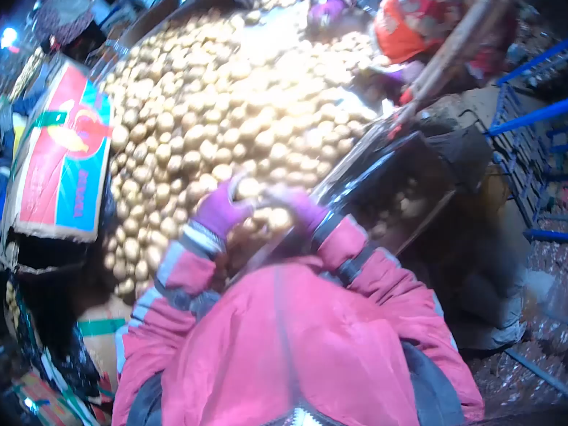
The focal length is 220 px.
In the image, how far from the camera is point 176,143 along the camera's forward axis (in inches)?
18.96

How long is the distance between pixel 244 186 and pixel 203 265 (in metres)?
0.164

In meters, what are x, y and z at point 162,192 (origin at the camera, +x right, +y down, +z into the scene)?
(-0.288, -0.050, 0.474)

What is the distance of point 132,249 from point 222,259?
0.237 meters

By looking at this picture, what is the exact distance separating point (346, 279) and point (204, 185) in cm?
38.6

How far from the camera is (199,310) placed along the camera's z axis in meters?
0.331

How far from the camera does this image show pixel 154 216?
1.596 ft

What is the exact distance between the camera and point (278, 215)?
0.411m

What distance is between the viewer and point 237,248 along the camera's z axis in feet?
1.813

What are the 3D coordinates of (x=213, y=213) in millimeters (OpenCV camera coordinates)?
(-117, 1, 356)

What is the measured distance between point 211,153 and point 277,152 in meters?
0.162

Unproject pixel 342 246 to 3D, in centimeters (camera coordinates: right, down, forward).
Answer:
(10.4, 5.9, 38.6)

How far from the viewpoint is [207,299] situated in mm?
334

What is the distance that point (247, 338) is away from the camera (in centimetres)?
19.2

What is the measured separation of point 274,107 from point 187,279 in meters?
0.467

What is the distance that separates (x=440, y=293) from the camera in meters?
2.583

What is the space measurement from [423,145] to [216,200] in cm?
79.2

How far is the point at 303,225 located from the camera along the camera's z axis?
409mm
